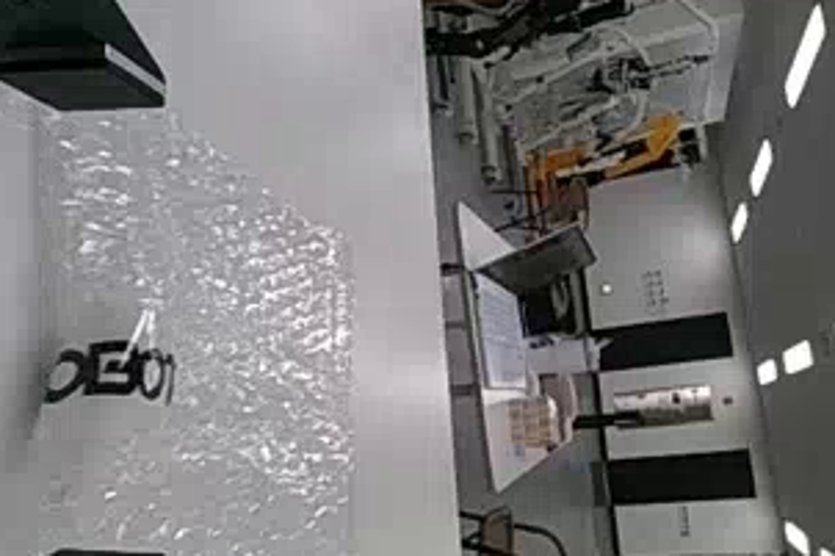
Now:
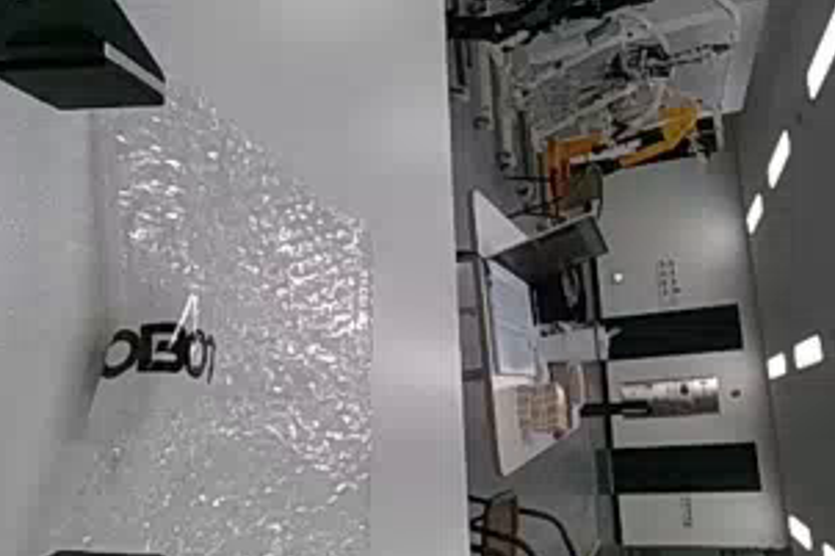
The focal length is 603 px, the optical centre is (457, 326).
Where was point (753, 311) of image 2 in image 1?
[742, 319]
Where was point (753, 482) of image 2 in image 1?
[748, 490]
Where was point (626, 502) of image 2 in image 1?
[622, 513]
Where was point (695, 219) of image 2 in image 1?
[680, 229]
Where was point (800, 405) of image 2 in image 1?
[791, 411]
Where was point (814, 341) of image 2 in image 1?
[803, 347]
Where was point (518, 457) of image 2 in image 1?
[511, 472]
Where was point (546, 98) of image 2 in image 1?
[529, 112]
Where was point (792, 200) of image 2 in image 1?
[774, 208]
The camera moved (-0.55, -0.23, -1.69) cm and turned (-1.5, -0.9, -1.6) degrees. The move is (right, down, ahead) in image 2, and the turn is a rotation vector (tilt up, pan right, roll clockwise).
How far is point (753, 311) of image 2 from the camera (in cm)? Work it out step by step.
In image 1: (742, 319)
Lens distortion: small
With the camera's turn undone = (742, 319) rotated by (1.5, 0.9, 1.6) degrees = (754, 311)
Shift in x = 754 - 753 = 1 px, too small to triangulate
Depth by eye ≈ 886.6 cm
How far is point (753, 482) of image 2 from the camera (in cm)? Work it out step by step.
In image 1: (748, 490)
Lens distortion: small
With the camera's turn undone = (748, 490) rotated by (1.5, 0.9, 1.6) degrees = (753, 483)
Shift in y = 483 - 482 = 1 px, too small to triangulate
Depth by eye ≈ 876.6 cm
